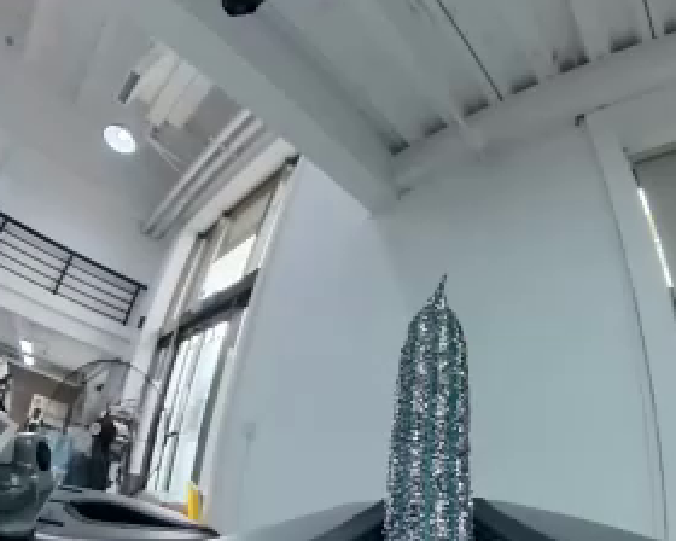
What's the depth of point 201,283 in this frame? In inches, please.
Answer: 186.5 inches
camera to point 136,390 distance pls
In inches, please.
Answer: 180.5 inches
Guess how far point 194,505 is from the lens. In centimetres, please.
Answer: 186.6 centimetres
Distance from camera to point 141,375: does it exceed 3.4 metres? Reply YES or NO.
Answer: YES
